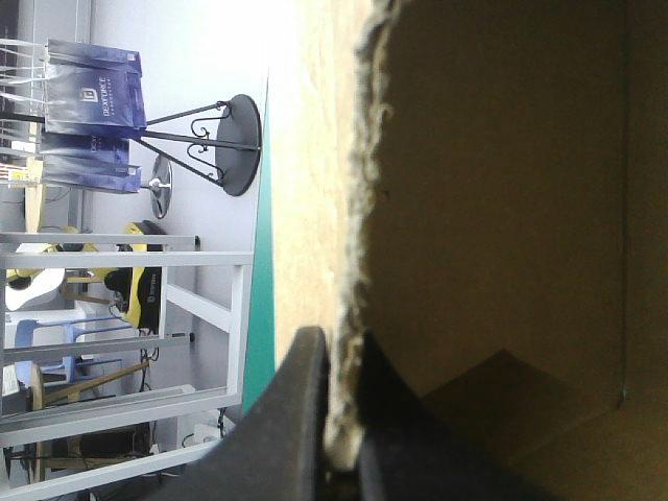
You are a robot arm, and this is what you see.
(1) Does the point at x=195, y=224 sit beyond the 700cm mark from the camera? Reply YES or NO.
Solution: NO
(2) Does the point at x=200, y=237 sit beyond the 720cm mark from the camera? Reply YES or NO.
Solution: NO
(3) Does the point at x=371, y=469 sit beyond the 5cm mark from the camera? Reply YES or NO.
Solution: YES
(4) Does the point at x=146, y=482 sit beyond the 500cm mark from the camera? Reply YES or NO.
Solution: NO
